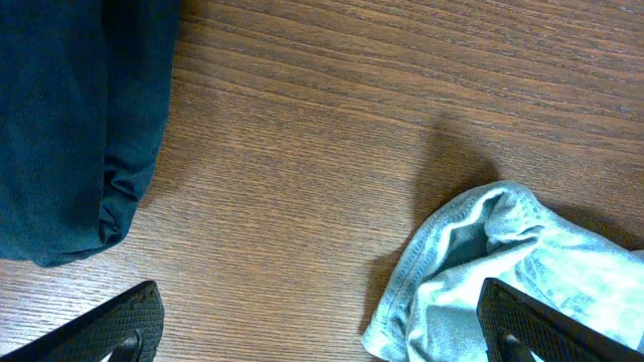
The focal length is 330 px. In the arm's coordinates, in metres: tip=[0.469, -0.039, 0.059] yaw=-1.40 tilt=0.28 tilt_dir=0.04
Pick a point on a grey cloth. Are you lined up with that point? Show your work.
Grey cloth: at (493, 235)
Where the gripper would land: (316, 224)
Gap right in the picture ≈ 0.081 m
Gap up in the picture ≈ -0.001 m
Picture right, in the arm's axes = (cos(yaw), sin(yaw)) = (cos(-1.40), sin(-1.40)) = (0.170, -0.985)
Picture up, in the arm's axes = (-sin(yaw), cos(yaw)) = (0.985, 0.170)
Move = gap right · picture right + gap up · picture up = 0.081 · (0.170, -0.985) + (-0.001) · (0.985, 0.170) = (0.013, -0.080) m
Goal = tip + move = (0.469, -0.039) + (0.013, -0.080) = (0.482, -0.119) m
Distance to move = √(0.013² + (-0.080)²) = 0.081 m
Lined up (within 0.02 m)? 0.081 ≥ 0.02, so no
